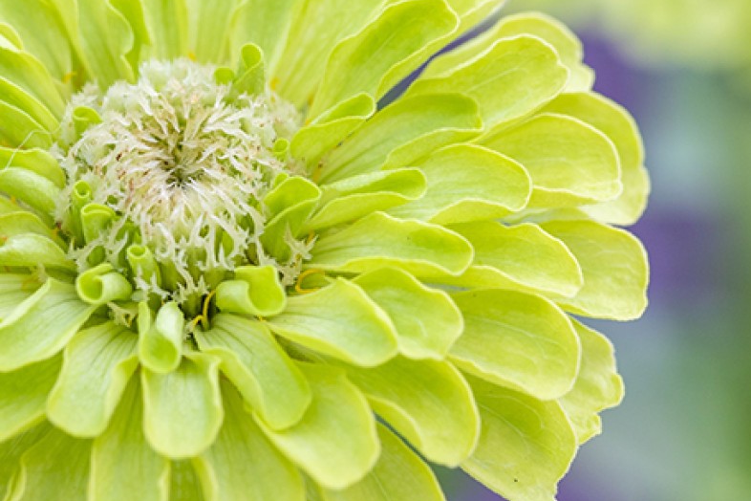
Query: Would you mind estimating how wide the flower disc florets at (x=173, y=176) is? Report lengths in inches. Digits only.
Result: 0.8
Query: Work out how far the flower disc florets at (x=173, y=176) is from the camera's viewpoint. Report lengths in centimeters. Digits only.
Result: 17.4
